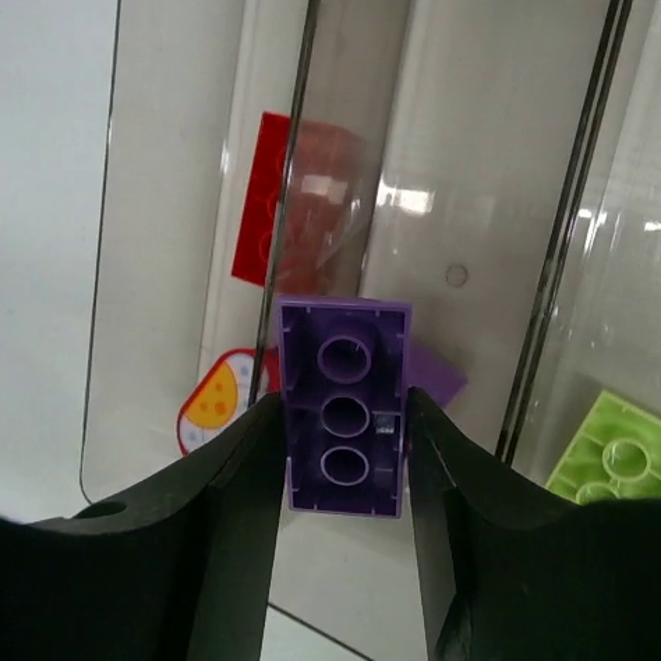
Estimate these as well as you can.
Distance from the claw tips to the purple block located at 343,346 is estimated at 0.020 m.
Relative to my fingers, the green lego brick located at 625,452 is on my right.
